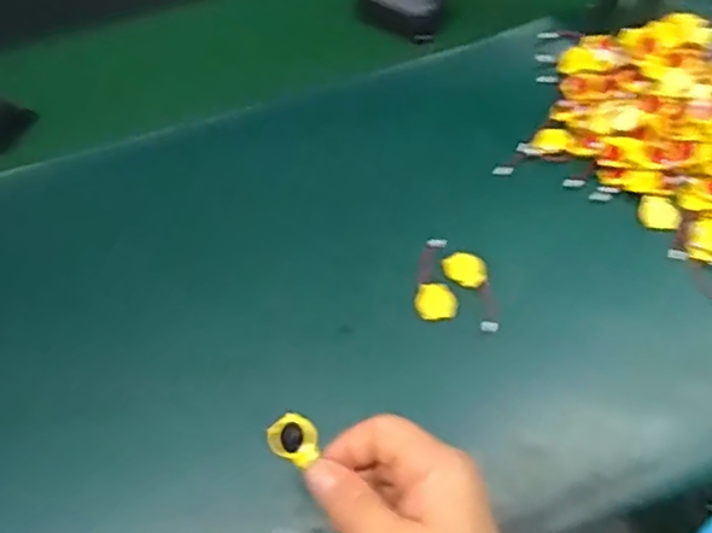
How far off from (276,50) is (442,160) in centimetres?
18.9

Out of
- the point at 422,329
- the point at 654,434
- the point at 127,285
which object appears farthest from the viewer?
the point at 127,285

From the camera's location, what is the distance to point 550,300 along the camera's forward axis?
1.576 ft

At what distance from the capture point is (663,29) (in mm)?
552

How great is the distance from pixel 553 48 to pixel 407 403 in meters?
0.296

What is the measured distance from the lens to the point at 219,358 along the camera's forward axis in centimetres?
53.4

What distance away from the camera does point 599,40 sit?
1.834 ft

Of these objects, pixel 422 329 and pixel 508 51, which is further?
pixel 508 51

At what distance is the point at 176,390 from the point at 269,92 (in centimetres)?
25.9

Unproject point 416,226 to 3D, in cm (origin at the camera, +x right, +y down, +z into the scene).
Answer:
(4.2, -2.8, 50.6)

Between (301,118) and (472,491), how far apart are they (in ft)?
0.991

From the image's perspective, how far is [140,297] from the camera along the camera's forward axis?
21.20 inches

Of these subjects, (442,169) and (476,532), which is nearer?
(476,532)

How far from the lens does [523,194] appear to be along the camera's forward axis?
515 mm

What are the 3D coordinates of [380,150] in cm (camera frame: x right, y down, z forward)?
(1.8, -8.4, 52.1)

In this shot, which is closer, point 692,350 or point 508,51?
point 692,350

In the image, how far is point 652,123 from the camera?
52.1 centimetres

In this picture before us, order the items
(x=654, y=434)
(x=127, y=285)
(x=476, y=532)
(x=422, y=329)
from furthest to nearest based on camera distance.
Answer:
(x=127, y=285), (x=422, y=329), (x=654, y=434), (x=476, y=532)

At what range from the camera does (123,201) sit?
0.520 metres

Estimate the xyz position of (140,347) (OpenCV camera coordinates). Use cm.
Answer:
(-16.1, 6.1, 54.4)

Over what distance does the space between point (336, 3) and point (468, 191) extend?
21.8cm

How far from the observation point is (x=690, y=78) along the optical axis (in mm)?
531

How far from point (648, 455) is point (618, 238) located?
0.147 m
